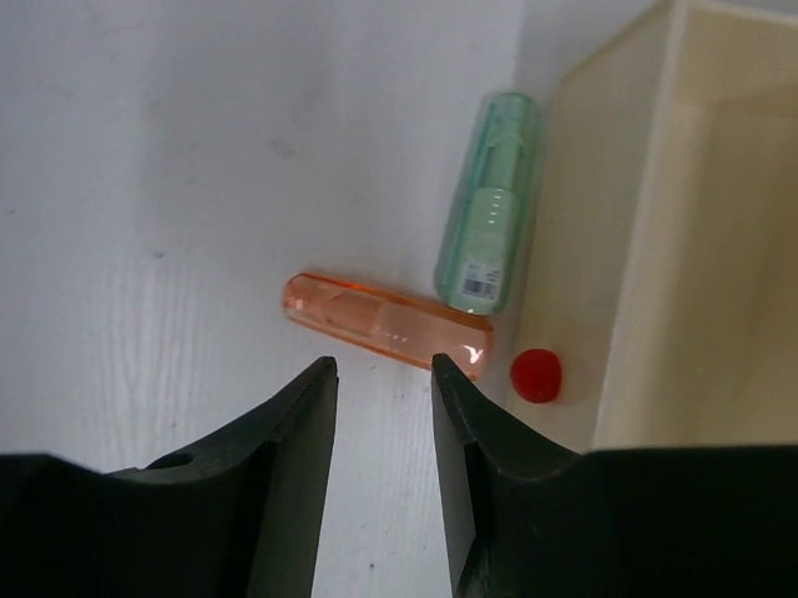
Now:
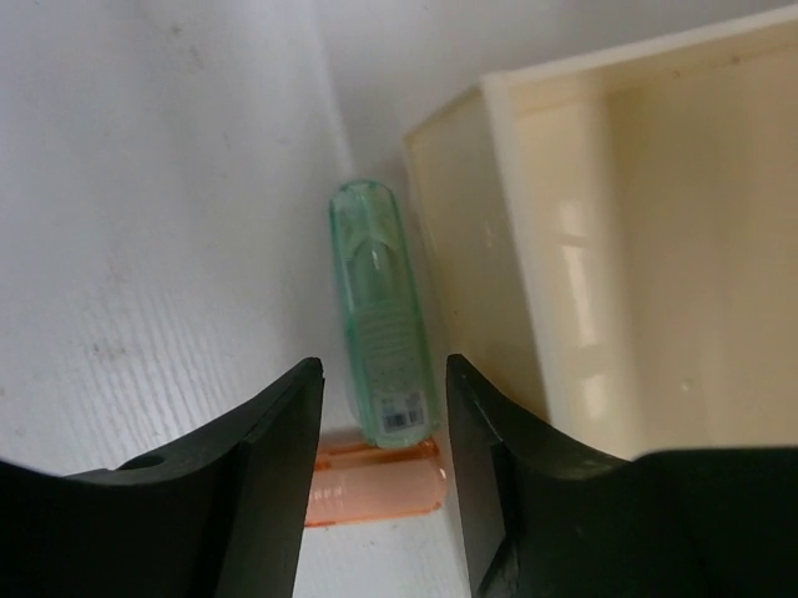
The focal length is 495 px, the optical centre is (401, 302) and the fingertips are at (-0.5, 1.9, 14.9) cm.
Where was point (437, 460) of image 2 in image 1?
[489, 336]
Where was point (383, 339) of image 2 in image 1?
[492, 215]
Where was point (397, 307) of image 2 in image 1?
[509, 197]
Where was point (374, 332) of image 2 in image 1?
[485, 209]
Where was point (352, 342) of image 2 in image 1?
[466, 211]
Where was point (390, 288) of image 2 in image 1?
[511, 181]
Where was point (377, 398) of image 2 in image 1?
[467, 261]
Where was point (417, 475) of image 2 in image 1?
[471, 341]
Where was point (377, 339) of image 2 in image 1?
[485, 216]
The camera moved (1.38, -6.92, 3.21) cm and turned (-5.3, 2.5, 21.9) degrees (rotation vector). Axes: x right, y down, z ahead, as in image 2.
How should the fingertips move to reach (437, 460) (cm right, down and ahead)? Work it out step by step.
Match in image 1: (489, 336)
Lens distortion: small
With the camera's turn undone = (489, 336) rotated by (5.3, -2.5, -21.9) degrees = (465, 260)
Disparity in y = 260 − 460 = -200 px
Pixels from centre = 260 − 302 = -42 px
Depth = (focal length × move down − pixels from centre × move ahead) ÷ disparity = (495 × (-6.92) − (-42) × 3.21) ÷ (-200) = (-3425.4 − (-134.82)) ÷ (-200) = -3290.58 ÷ (-200) = 16.5 cm
Right of the camera = (x − centre x) × depth ÷ focal length = (437 − 401) × 16.5 ÷ 495 = 1.2 cm
Down from the camera = (y − centre y) × depth ÷ focal length = (460 − 302) × 16.5 ÷ 495 = 5.3 cm
From the fingertips = (right, down, depth) − fingertips = (1.2, 5.3, 16.5) − (-0.5, 1.9, 14.9) = (1.7, 3.4, 1.6) cm
Between the fingers? no
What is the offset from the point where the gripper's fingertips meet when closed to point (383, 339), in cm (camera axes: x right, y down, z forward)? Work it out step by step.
Match in image 1: (492, 215)
Lens distortion: small
With the camera's turn undone = (492, 215) rotated by (5.3, -2.5, -21.9) degrees = (424, 144)
Disparity in y = 144 − 339 = -195 px
Pixels from centre = 144 − 302 = -158 px
Depth = (focal length × move down − pixels from centre × move ahead) ÷ disparity = (495 × (-6.92) − (-158) × 3.21) ÷ (-195) = (-3425.4 − (-507.18)) ÷ (-195) = -2918.22 ÷ (-195) = 15.0 cm
Right of the camera = (x − centre x) × depth ÷ focal length = (383 − 401) × 15.0 ÷ 495 = -0.5 cm
Down from the camera = (y − centre y) × depth ÷ focal length = (339 − 302) × 15.0 ÷ 495 = 1.1 cm
From the fingertips = (right, down, depth) − fingertips = (-0.5, 1.1, 15.0) − (-0.5, 1.9, 14.9) = (0.0, -0.8, 0.1) cm
Between the fingers? maybe
